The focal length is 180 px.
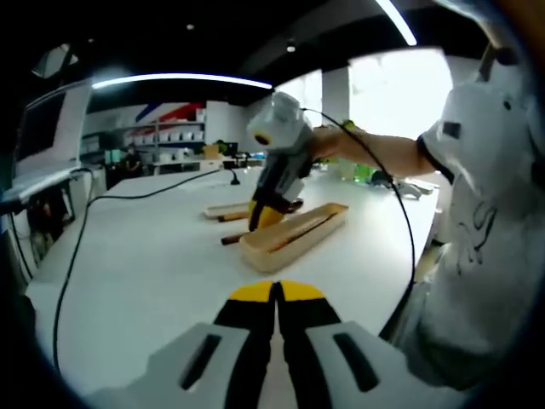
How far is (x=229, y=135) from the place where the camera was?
4.867m

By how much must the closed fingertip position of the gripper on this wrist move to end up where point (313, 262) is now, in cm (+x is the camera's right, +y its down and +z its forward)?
(4.5, 1.9, 7.4)

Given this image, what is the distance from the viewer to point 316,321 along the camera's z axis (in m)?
0.065

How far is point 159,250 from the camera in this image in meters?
0.192

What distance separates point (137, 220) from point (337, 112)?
10.322ft

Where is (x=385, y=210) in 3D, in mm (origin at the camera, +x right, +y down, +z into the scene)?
(283, 21, 407)

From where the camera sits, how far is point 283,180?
0.246m

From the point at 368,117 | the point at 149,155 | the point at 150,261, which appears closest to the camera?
the point at 150,261

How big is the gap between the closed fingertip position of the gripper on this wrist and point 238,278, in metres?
0.060

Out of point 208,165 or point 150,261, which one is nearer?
point 150,261

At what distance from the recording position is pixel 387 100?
1.911 m

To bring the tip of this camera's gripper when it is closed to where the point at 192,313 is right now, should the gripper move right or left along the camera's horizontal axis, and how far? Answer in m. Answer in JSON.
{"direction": "left", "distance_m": 0.066}

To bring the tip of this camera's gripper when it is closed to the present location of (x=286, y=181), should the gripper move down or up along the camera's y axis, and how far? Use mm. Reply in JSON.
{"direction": "up", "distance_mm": 80}

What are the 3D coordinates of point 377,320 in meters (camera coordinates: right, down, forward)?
(0.083, 0.098, 0.105)

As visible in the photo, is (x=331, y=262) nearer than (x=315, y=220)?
Yes

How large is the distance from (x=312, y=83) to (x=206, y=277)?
384.3cm

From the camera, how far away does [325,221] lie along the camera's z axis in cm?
25.3

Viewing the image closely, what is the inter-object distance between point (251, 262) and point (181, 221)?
0.181 m

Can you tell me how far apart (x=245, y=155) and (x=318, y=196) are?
9.257 ft

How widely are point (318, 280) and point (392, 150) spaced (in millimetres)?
248

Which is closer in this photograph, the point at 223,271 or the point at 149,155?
the point at 223,271

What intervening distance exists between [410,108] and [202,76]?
146.57 inches

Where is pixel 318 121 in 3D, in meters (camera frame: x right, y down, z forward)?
(0.773, -1.551, 3.091)

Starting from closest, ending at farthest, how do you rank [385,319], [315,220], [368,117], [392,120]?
[385,319] < [315,220] < [392,120] < [368,117]

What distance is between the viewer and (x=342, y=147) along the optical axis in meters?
0.268

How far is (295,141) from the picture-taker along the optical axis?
22.3 cm

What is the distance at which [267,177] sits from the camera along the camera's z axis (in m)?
0.269
